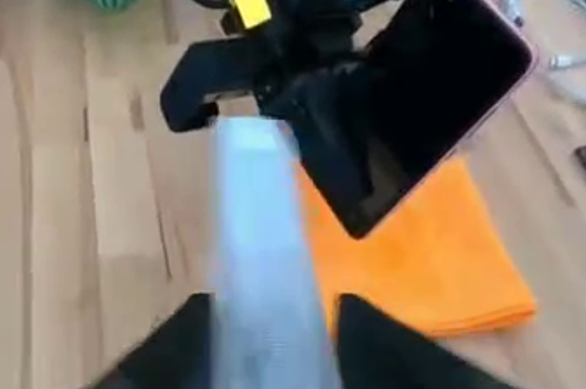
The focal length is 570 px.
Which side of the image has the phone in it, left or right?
right
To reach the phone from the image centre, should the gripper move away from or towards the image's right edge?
towards
